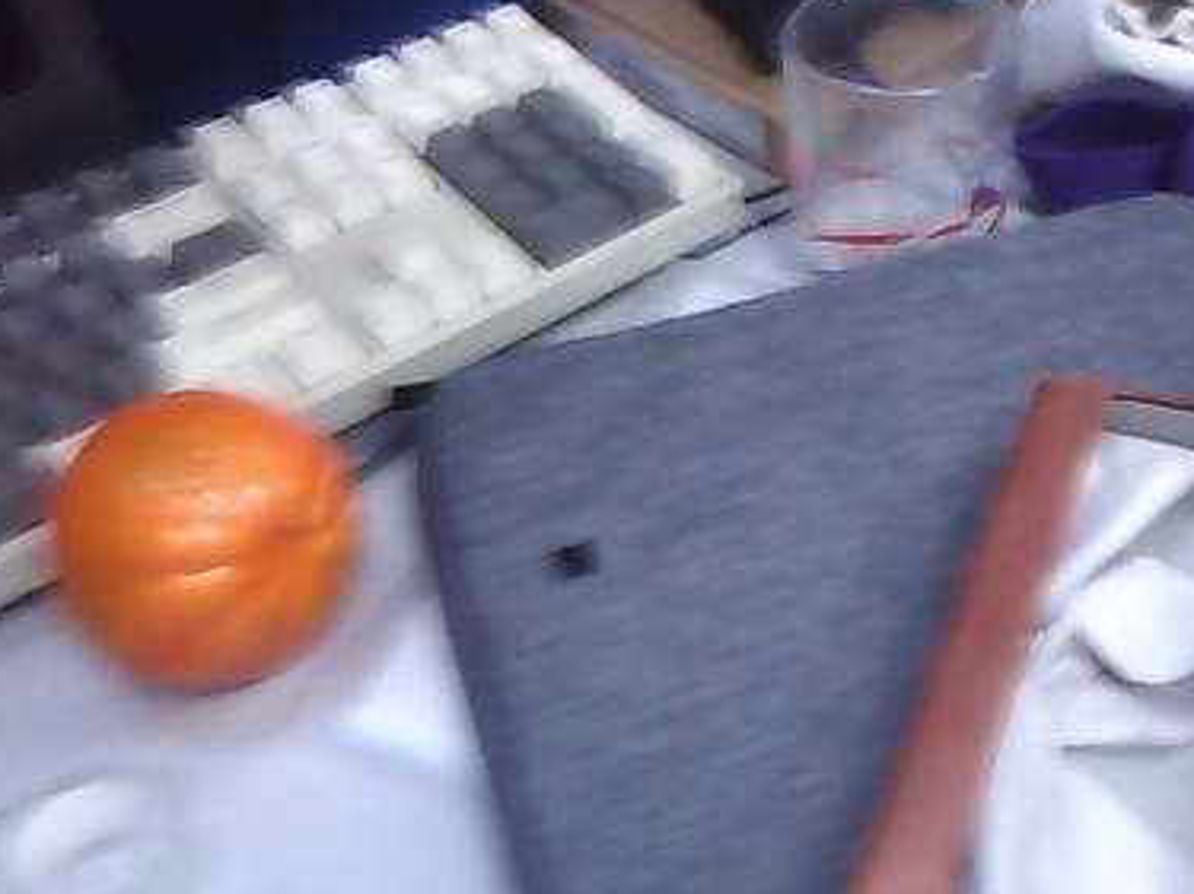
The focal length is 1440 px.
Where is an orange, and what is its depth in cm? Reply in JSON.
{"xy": [205, 510], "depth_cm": 35.6}
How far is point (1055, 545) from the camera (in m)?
0.33
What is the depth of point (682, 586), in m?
0.37
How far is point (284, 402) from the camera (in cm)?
42.9
